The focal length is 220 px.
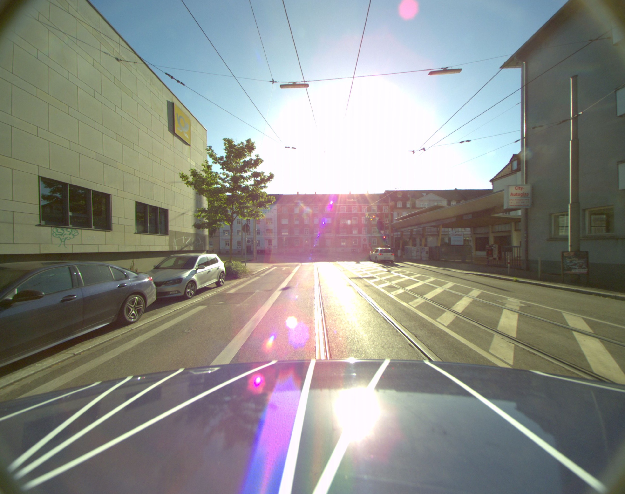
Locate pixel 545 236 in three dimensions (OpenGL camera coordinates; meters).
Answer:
(12.19, 0.69, -11.56)

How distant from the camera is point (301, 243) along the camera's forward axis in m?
68.4

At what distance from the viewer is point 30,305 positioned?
9.98 ft

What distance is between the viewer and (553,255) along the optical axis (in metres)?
11.1

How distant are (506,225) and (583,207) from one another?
68.8 ft

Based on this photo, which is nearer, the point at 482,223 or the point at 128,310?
the point at 128,310

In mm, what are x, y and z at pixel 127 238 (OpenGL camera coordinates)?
(-9149, 546, -10758)

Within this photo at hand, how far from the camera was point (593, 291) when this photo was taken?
300 inches

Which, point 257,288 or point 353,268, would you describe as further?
point 353,268

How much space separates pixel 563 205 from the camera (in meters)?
10.7

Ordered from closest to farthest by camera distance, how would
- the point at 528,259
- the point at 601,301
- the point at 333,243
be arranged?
the point at 601,301, the point at 528,259, the point at 333,243

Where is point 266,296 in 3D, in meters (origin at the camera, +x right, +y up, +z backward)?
(-1.70, -1.68, -7.89)

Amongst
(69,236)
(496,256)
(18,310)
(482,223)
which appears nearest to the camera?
(18,310)

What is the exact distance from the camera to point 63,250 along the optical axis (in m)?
8.03

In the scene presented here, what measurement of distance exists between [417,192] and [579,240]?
70043 mm

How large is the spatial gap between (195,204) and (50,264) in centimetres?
1013

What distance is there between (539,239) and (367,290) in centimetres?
1099

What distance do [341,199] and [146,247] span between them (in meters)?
63.6

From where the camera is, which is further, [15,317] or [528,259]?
[528,259]

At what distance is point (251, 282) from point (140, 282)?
6203 millimetres

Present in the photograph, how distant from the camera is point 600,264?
9.33 metres

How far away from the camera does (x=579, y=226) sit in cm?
1002

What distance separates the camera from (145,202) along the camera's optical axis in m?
12.0
